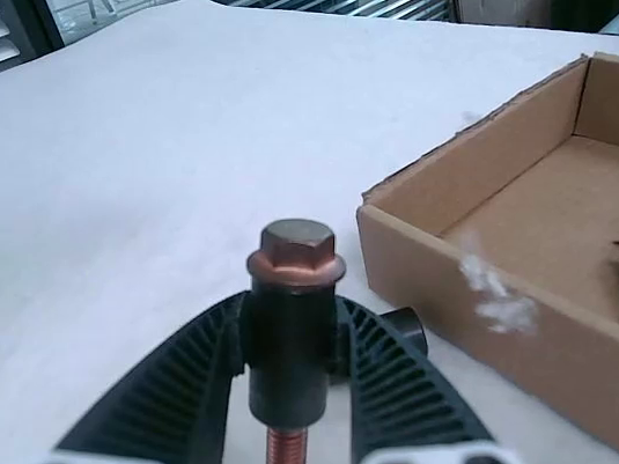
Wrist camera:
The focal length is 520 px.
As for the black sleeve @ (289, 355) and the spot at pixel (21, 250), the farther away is the spot at pixel (21, 250).
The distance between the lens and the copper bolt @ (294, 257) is eleven centimetres.
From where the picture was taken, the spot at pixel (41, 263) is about twenty-six centimetres away.
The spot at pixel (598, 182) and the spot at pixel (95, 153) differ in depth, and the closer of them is the spot at pixel (598, 182).
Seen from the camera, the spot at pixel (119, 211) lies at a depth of twenty-nine centimetres.
